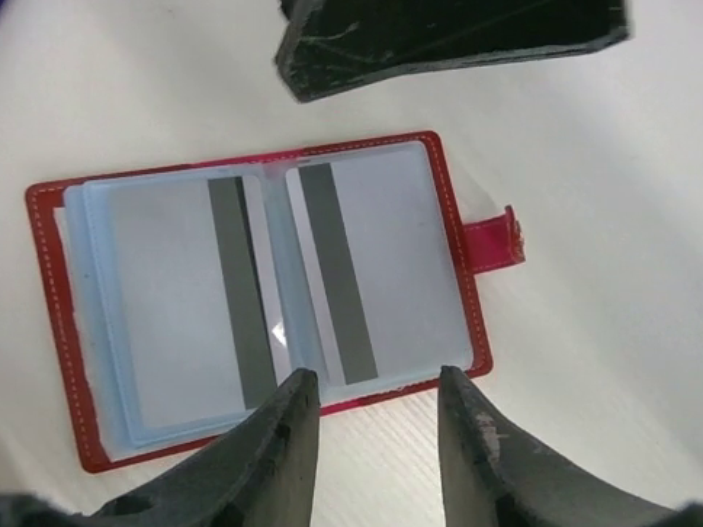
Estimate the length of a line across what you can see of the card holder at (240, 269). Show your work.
True size: about 17.8 cm
Edges: (54, 330), (517, 238)
Size in pixels = sqrt((517 - 54)^2 + (330 - 238)^2) = 472 px
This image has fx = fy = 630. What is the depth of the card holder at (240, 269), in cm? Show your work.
Depth = focal length * true size / size in pixels = 630 * 17.8 / 472 = 23.8 cm
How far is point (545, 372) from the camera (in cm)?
26.6
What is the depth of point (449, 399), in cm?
12.0
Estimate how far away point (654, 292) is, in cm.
28.4
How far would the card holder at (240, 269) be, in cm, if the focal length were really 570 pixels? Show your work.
Depth = focal length * true size / size in pixels = 570 * 17.8 / 472 = 21.5 cm
